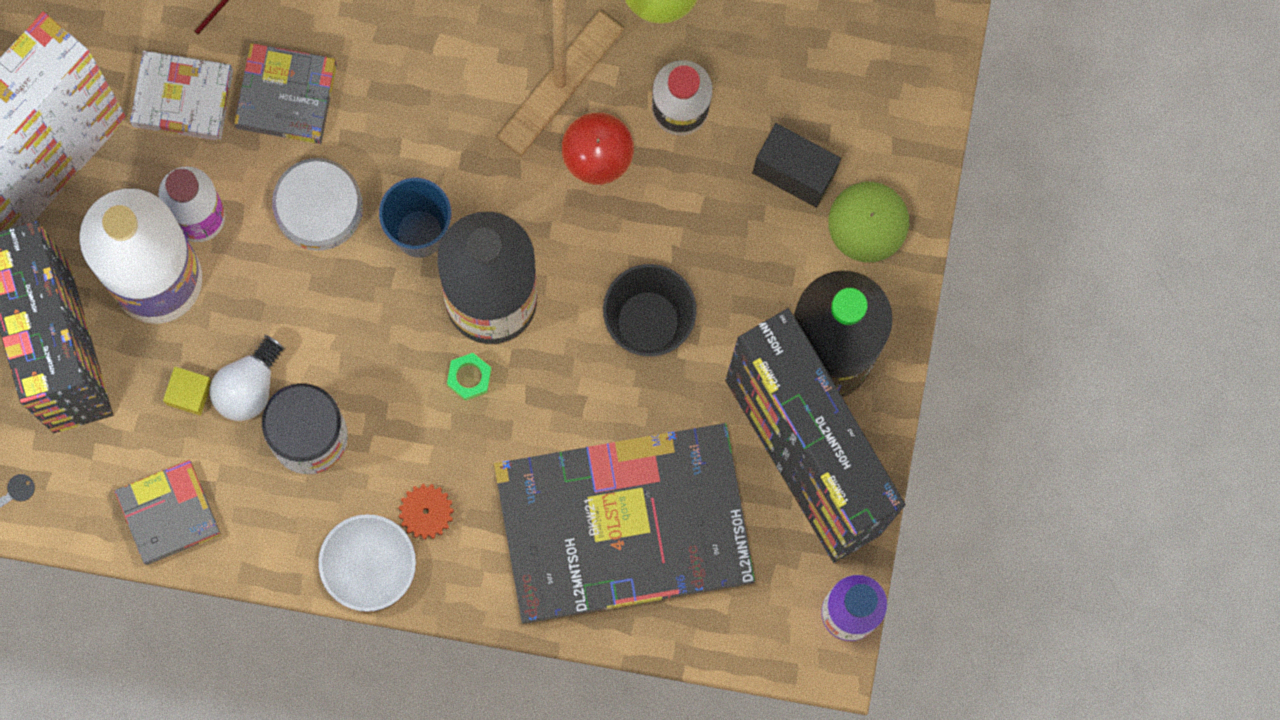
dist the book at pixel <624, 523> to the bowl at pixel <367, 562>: 25 cm
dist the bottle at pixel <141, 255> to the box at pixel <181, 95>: 31 cm
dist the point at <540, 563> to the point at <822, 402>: 38 cm
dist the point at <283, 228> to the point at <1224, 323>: 131 cm
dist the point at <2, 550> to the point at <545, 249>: 59 cm
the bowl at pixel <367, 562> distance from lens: 371 cm
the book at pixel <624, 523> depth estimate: 370 cm
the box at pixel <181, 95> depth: 375 cm
